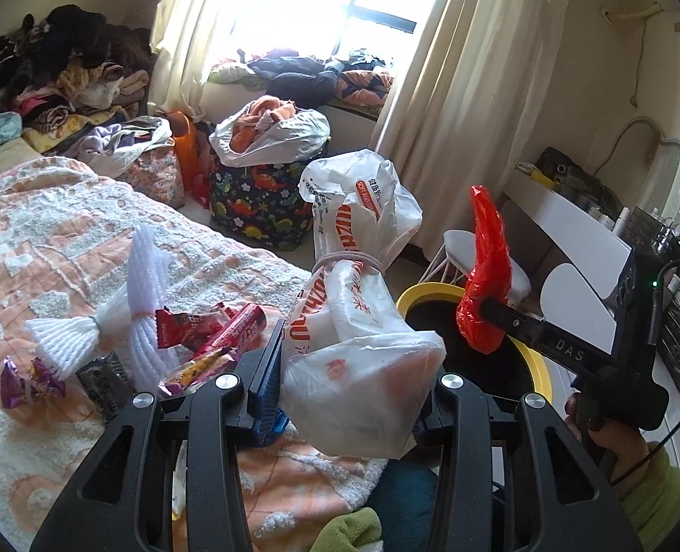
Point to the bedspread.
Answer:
[57,243]

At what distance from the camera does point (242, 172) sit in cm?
103.0

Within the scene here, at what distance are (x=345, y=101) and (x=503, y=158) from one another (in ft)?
2.673

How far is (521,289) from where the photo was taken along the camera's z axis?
75.0 centimetres

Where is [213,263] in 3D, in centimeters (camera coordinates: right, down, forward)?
(-15.5, -1.4, 32.6)

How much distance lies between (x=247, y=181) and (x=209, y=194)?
279 millimetres

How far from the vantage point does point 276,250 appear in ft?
4.185

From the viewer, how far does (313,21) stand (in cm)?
151.0

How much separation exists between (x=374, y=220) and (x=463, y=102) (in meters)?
1.283

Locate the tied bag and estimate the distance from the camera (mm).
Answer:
[359,318], 91 mm

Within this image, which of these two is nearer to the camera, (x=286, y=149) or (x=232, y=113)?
(x=286, y=149)

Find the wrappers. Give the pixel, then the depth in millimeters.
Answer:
[215,332], 235 millimeters

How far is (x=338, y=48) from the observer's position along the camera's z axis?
1.623m

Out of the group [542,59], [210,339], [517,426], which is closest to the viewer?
[517,426]

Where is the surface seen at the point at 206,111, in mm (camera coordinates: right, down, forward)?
(-797, -971, 1359)

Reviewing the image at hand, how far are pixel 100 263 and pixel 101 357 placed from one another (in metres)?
0.137

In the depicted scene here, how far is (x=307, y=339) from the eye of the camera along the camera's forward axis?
0.093 metres

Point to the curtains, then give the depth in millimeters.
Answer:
(466, 104), 1025 millimeters

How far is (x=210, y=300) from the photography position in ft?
0.940

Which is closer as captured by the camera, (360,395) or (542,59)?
(360,395)

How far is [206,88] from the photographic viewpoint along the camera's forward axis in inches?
50.07
